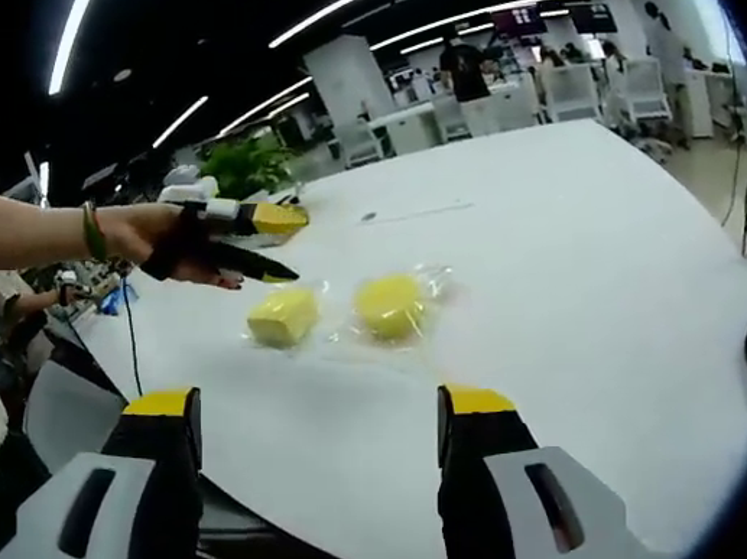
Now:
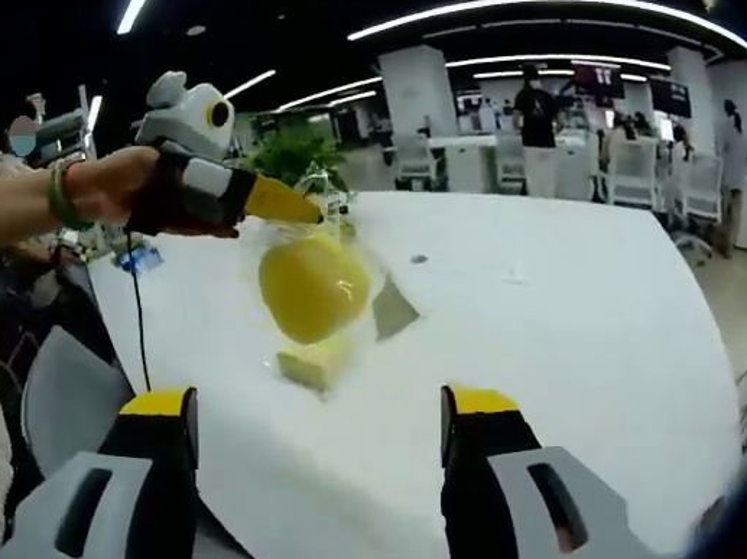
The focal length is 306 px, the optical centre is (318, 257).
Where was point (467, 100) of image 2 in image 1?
[399, 77]
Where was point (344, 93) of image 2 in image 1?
[279, 101]
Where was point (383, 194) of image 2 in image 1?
[330, 177]
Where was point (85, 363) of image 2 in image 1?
[79, 388]
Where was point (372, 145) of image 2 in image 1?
[317, 145]
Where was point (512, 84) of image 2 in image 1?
[436, 50]
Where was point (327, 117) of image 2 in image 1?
[269, 130]
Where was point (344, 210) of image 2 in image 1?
[295, 200]
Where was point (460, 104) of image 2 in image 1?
[393, 83]
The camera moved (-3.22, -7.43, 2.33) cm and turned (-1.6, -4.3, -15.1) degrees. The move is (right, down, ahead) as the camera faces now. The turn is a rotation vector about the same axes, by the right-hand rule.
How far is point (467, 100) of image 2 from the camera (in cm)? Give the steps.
In image 1: (399, 77)
Lens distortion: too large to triangulate
Depth ≈ 476.2 cm
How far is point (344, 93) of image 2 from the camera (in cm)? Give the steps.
In image 1: (279, 101)
Lens distortion: too large to triangulate
Depth ≈ 507.6 cm
